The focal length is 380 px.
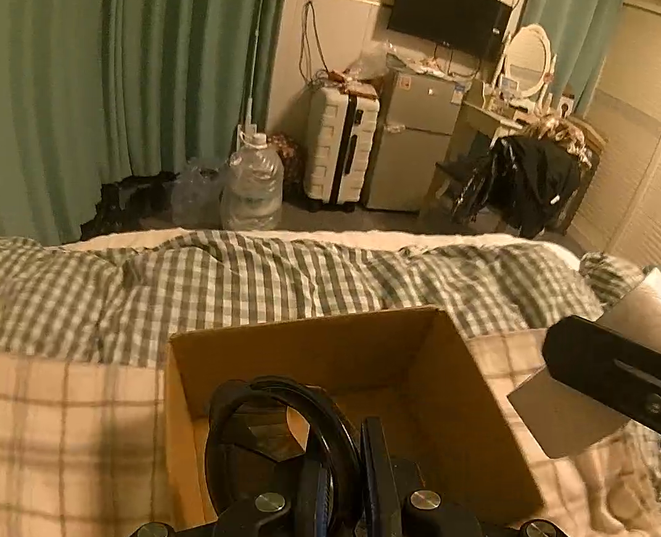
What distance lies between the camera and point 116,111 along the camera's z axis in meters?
1.72

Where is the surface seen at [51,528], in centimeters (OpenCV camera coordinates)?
(-22.9, 19.1, 18.6)

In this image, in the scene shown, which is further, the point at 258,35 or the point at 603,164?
the point at 603,164

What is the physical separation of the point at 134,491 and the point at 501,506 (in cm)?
28.3

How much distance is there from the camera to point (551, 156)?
1.23m

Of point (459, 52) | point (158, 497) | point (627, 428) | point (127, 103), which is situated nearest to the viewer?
point (158, 497)

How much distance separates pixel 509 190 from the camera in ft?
4.36

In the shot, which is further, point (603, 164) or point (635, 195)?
point (603, 164)

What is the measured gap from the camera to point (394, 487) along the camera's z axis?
8.0 cm

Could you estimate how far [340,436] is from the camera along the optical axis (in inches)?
3.86

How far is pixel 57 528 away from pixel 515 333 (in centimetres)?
49.0

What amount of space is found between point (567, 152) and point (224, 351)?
4.951 feet

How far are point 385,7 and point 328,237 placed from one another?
1.82 m

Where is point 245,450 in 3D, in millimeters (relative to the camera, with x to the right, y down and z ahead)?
(-32, 64, 123)

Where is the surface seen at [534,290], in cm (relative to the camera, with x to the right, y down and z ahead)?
(26.7, 2.0, 44.8)

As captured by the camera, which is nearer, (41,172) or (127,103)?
(41,172)

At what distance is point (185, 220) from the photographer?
1721mm

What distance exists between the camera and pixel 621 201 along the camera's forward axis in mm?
2009

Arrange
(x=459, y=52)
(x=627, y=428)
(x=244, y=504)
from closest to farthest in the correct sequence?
(x=244, y=504)
(x=627, y=428)
(x=459, y=52)

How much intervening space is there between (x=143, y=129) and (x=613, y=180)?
2999 mm

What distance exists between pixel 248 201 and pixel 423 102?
1.00 meters

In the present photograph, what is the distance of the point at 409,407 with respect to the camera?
342 millimetres

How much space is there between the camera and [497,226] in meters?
1.50
